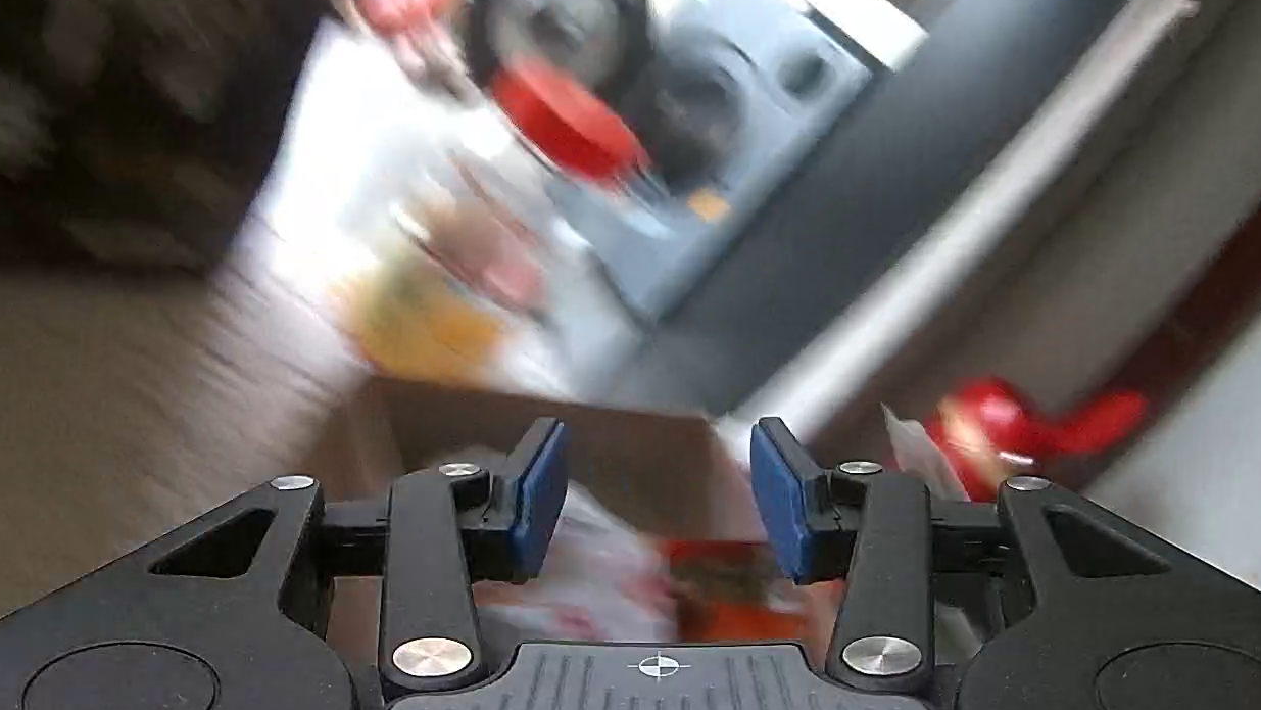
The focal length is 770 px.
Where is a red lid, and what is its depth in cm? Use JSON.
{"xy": [548, 108], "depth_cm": 29.0}
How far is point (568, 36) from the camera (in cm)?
196.3
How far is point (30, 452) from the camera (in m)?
0.175
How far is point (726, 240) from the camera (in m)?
1.742
